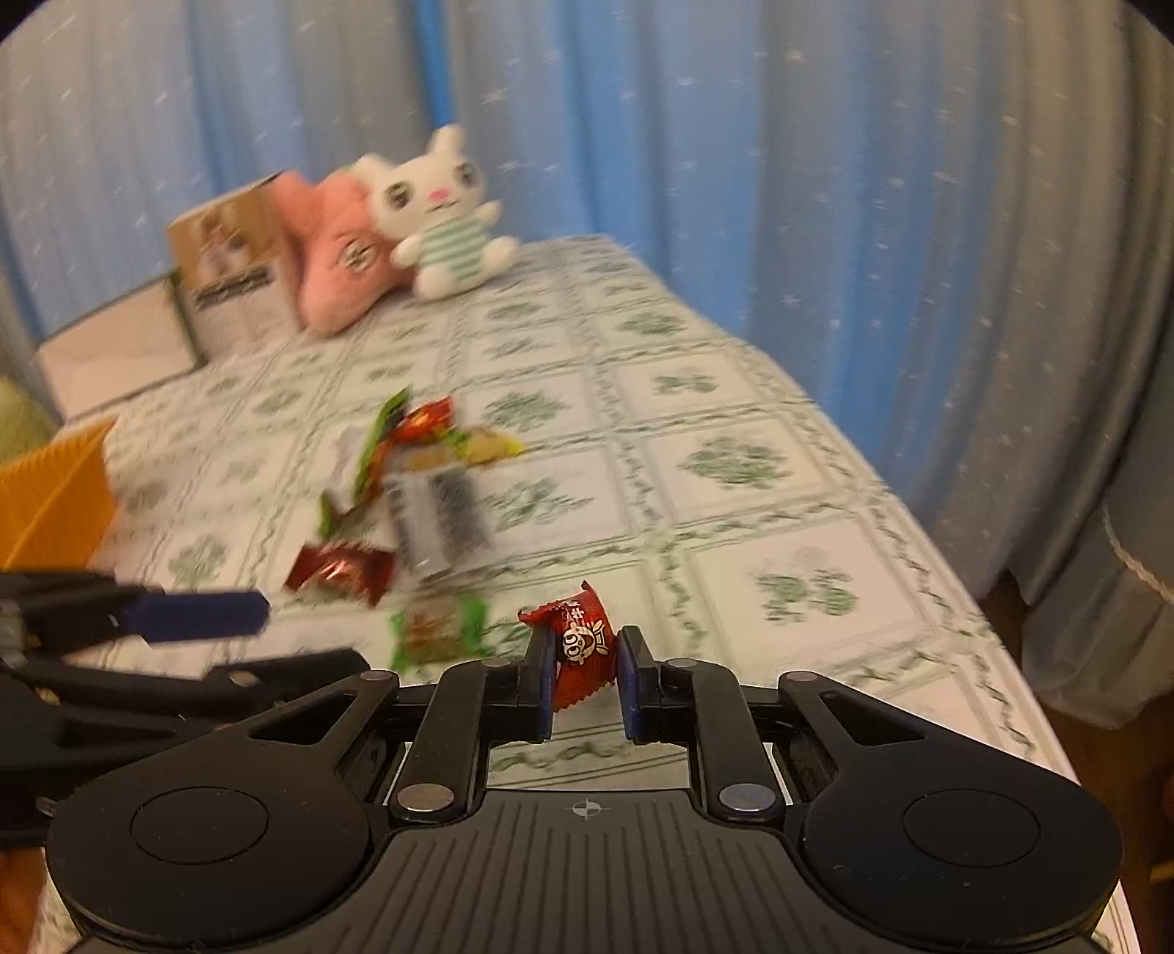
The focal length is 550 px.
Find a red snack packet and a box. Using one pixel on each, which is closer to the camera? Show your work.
Red snack packet: at (577, 621), depth: about 14.3 cm
Box: at (234, 253), depth: about 46.6 cm
Compare the depths: 14.3 < 46.6
Closer: red snack packet
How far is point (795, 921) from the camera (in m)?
0.037
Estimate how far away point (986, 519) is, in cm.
89.6
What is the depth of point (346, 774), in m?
0.062
